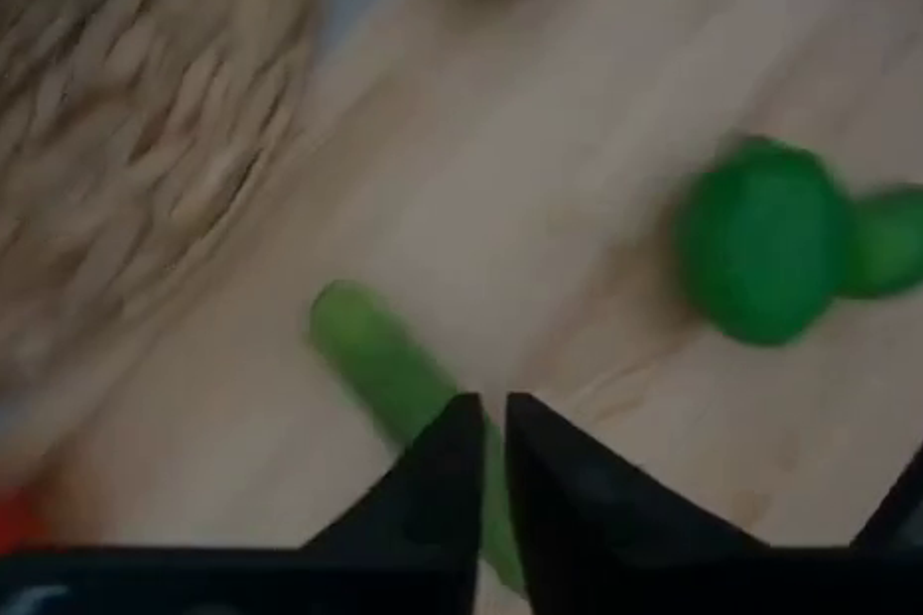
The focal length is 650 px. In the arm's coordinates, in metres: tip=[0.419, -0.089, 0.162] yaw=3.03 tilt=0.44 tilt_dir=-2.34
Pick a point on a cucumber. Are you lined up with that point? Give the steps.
Cucumber: pixel (394, 377)
Spot straight below the gripper: (359, 359)
Error right in the picture ≈ 0.013 m
Error up in the picture ≈ -0.008 m
Picture right, in the arm's axes = (cos(yaw), sin(yaw)) = (cos(3.03), sin(3.03)) = (-0.994, 0.111)
Picture up, in the arm's axes = (-sin(yaw), cos(yaw)) = (-0.111, -0.994)
Move = error right × picture right + error up × picture up = 0.013 × (-0.994, 0.111) + (-0.008) × (-0.111, -0.994) = (-0.012, 0.009) m
Goal = tip + move = (0.419, -0.089) + (-0.012, 0.009) = (0.407, -0.080) m
Distance to move = √((-0.012)² + 0.009²) = 0.015 m
Lined up (within 0.02 m)? 0.015 < 0.02, so yes
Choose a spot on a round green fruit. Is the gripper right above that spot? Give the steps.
Round green fruit: pixel (765, 215)
Spot straight below the gripper: (359, 359)
Error right in the picture ≈ 0.156 m
Error up in the picture ≈ 0.057 m
Picture right, in the arm's axes = (cos(yaw), sin(yaw)) = (cos(3.03), sin(3.03)) = (-0.994, 0.111)
Picture up, in the arm's axes = (-sin(yaw), cos(yaw)) = (-0.111, -0.994)
Move = error right × picture right + error up × picture up = 0.156 × (-0.994, 0.111) + 0.057 × (-0.111, -0.994) = (-0.161, -0.039) m
Goal = tip + move = (0.419, -0.089) + (-0.161, -0.039) = (0.258, -0.128) m
Distance to move = √((-0.161)² + (-0.039)²) = 0.166 m
Lined up (within 0.02 m)? 0.166 ≥ 0.02, so no
